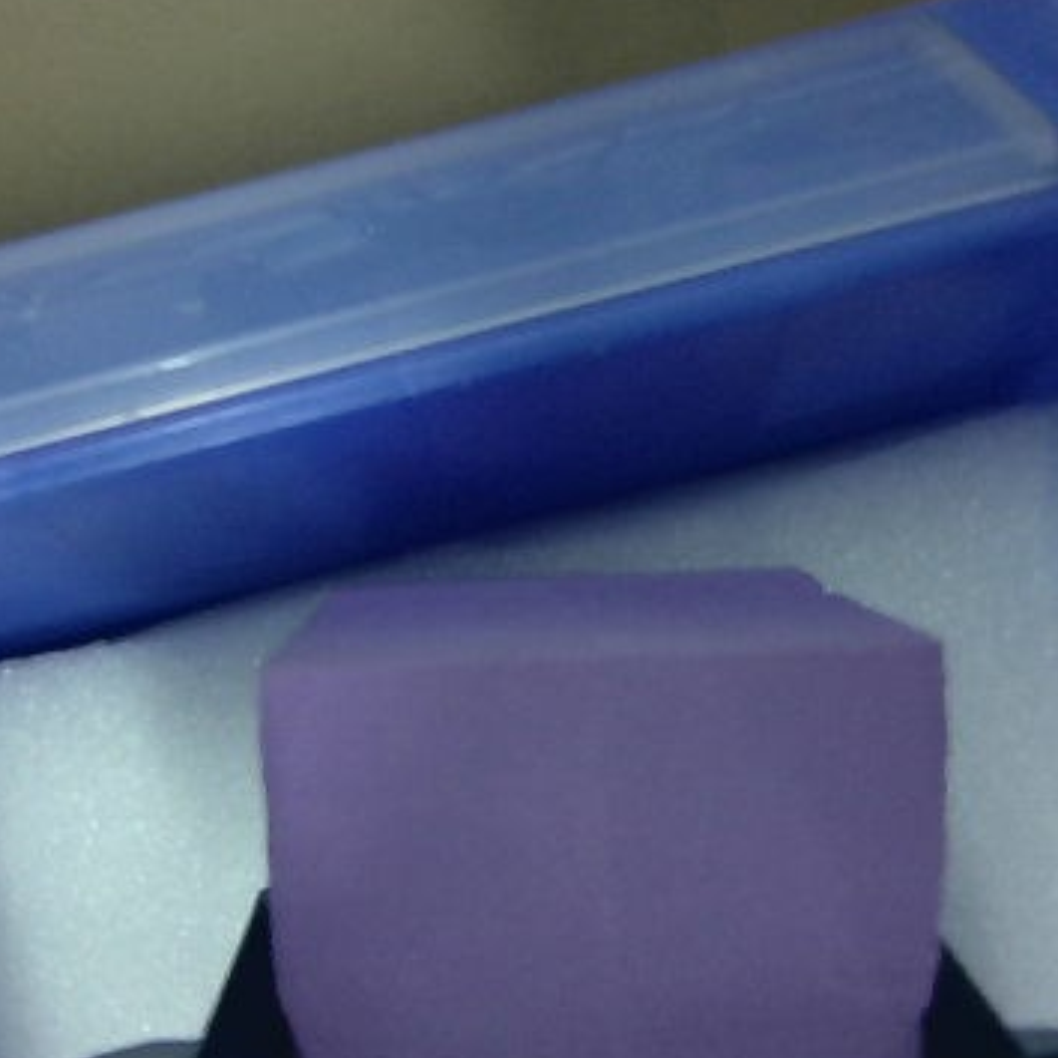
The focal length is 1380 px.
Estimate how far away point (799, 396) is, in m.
0.173
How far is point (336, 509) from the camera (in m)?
0.173
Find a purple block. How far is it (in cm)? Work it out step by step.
Pixel: (611, 829)
Opposite edges: (273, 874), (939, 874)
Apparent size = 939 - 273 = 666 px
True size ≈ 5.9 cm
Depth = focal length · true size / apparent size = 1380 · 5.9 / 666 = 12.2 cm
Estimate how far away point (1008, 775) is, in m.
0.184
